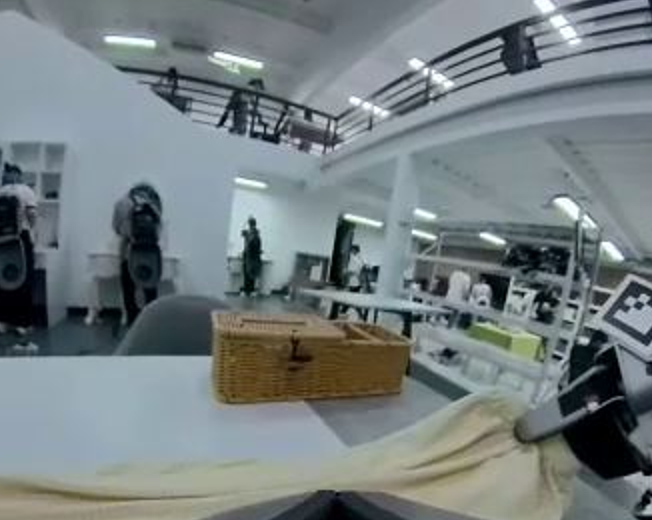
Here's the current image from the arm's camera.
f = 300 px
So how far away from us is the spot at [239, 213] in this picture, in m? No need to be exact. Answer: Its depth is about 6.06 metres.
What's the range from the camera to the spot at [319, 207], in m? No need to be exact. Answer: Looks like 6.80 metres.
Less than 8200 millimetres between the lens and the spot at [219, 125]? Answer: Yes.
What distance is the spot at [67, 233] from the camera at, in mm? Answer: Maybe 2806 millimetres.
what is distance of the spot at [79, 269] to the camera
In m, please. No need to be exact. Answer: I'd estimate 2.88 metres.
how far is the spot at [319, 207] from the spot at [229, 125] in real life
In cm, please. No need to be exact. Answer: 247 centimetres
